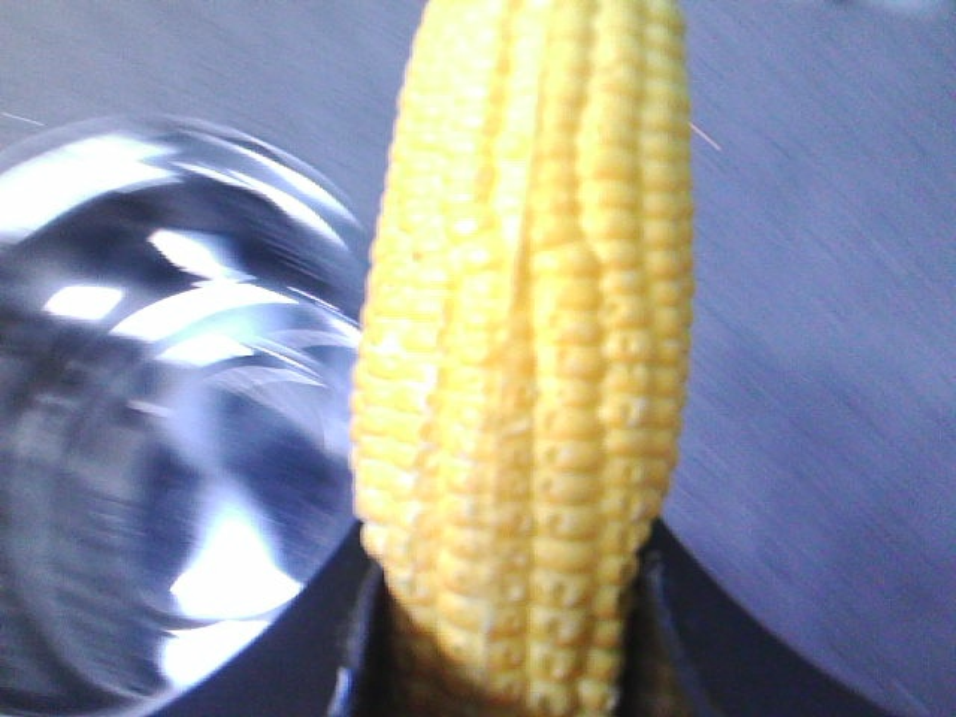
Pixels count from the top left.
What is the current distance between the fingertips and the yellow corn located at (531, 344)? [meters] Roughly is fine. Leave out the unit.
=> 0.05
